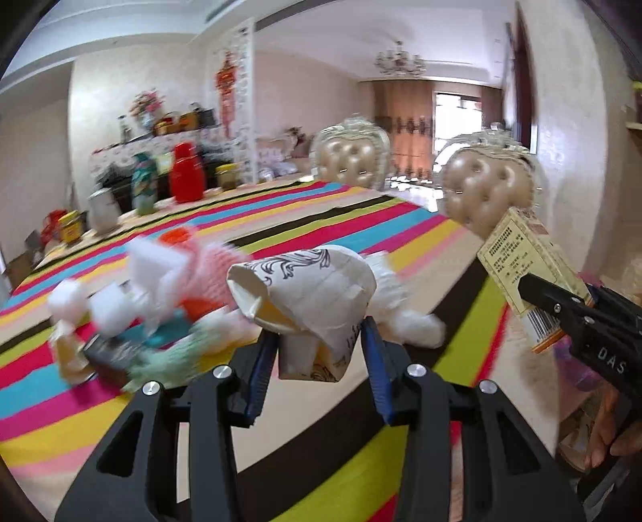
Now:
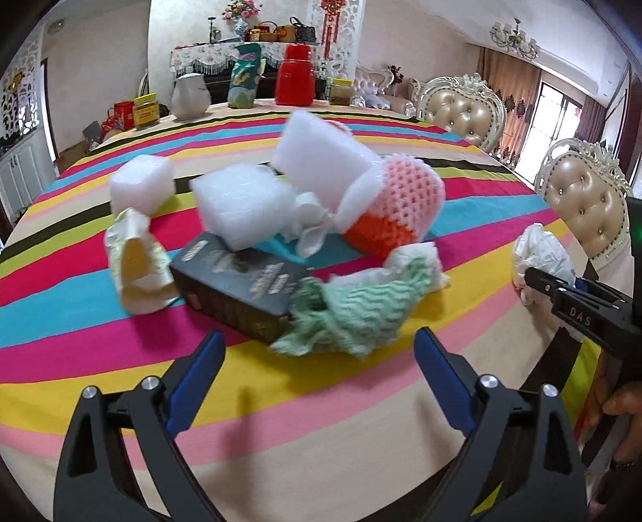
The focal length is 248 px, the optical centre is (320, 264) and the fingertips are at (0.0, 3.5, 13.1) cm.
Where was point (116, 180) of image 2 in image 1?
[51, 300]
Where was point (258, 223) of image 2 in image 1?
[115, 321]
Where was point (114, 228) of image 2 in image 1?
[52, 335]
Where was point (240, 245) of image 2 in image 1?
[111, 335]
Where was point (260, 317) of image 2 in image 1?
[118, 374]
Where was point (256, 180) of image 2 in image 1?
[115, 294]
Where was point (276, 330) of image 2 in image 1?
[125, 380]
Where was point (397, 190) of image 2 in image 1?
[208, 274]
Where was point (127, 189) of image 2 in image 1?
[58, 307]
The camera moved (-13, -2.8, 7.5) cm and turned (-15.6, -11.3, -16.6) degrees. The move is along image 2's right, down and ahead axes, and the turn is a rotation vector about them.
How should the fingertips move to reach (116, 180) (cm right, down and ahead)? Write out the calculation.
Same point in image 1: (51, 300)
Lens distortion: too large to triangulate
Depth by eye ≈ 18.5 cm
Right of the camera ≈ -21.7 cm
Down from the camera ≈ -9.0 cm
Offset = (right, down, depth) − fingertips = (-21.7, -9.0, 18.5) − (0.0, 3.5, 13.1) = (-21.7, -12.5, 5.4) cm
Between the fingers? no
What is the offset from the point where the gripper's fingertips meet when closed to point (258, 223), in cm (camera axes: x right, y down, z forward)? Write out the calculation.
Same point in image 1: (115, 321)
Lens distortion: too large to triangulate
Depth by eye ≈ 14.4 cm
Right of the camera ≈ -3.7 cm
Down from the camera ≈ -2.5 cm
Offset = (right, down, depth) − fingertips = (-3.7, -2.5, 14.4) − (0.0, 3.5, 13.1) = (-3.7, -6.0, 1.3) cm
Between the fingers? no
